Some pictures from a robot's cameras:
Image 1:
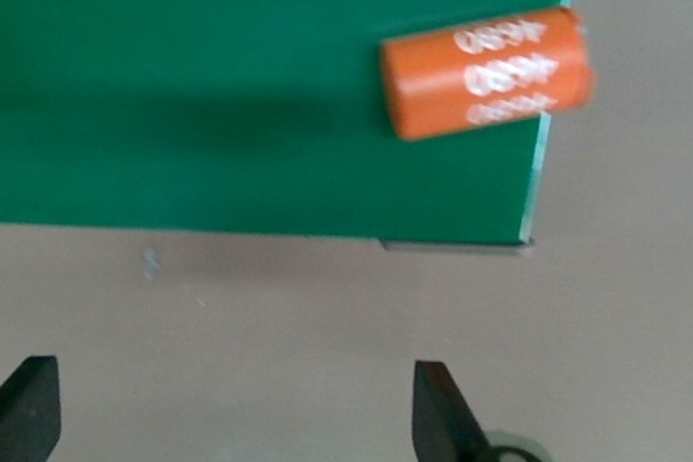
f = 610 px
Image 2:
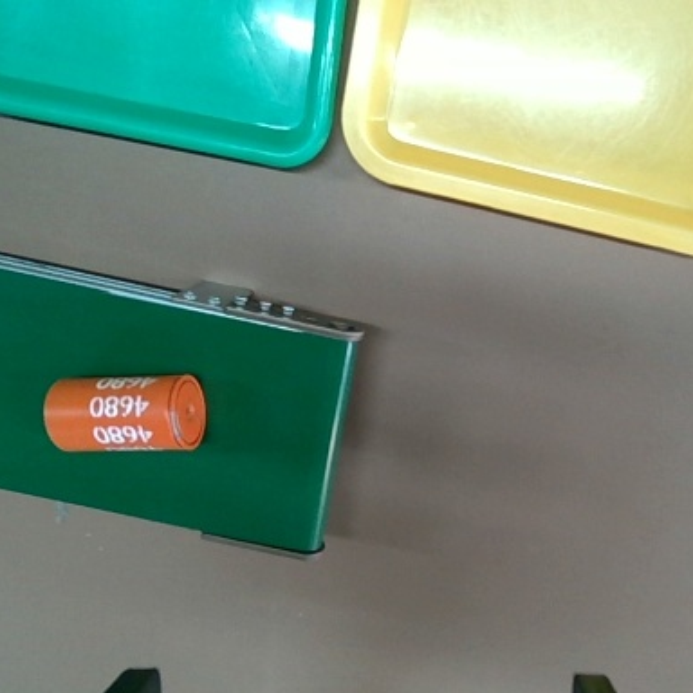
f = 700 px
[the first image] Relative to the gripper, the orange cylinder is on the right.
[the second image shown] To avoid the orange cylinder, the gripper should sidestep right.
